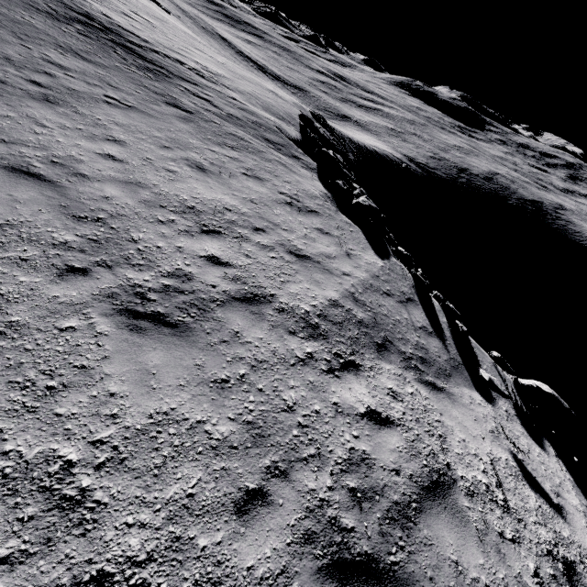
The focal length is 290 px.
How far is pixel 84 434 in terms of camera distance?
3.12 metres

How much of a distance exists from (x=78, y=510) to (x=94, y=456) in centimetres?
46

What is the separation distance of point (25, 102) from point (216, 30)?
78426 millimetres

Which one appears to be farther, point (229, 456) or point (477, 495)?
point (477, 495)

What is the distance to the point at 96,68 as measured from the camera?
36.0 ft

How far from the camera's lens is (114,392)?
3.52 m

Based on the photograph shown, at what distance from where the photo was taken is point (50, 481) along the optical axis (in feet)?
9.11

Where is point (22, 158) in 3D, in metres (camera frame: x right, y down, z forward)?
(-5.46, -2.72, 5.91)

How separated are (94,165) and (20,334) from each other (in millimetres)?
4746

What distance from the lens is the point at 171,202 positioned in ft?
22.4

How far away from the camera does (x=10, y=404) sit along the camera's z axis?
10.1 feet

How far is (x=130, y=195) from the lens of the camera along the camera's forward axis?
6.39 metres

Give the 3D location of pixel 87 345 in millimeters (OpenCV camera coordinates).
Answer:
(-2664, 670, 3797)

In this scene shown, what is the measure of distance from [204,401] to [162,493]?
1064 mm

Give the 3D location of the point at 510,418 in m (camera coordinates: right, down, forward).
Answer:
(5.30, 3.06, 7.17)

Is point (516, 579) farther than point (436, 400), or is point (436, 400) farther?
point (436, 400)

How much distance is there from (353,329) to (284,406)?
2699mm

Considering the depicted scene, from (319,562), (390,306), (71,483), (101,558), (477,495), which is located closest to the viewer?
(101,558)

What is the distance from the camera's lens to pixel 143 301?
4590 mm

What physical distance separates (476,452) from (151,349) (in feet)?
19.1

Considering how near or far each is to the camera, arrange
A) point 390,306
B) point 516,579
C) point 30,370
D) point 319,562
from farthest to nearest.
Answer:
point 390,306 > point 516,579 > point 30,370 > point 319,562

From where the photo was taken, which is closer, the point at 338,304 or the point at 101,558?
the point at 101,558

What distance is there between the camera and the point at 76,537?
2582 millimetres
